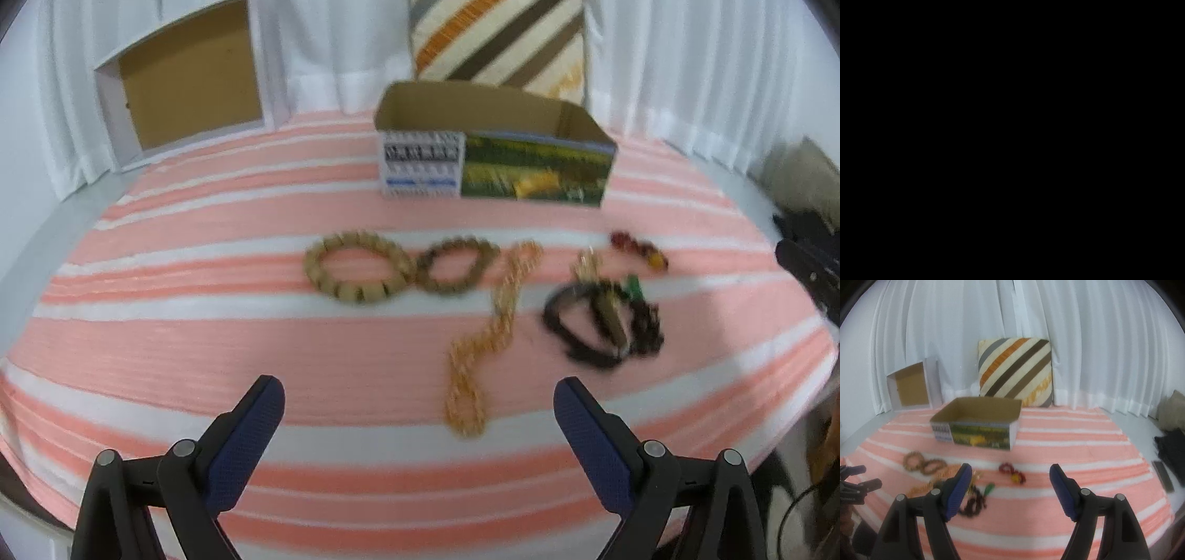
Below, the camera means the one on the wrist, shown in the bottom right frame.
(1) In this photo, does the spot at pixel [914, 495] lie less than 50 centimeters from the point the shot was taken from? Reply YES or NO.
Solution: YES.
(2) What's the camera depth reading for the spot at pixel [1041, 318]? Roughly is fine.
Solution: 51 centimeters.
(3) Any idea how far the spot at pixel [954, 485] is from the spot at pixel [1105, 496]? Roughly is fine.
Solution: 31 centimeters.
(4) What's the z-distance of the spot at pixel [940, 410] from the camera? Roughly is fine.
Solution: 44 centimeters.
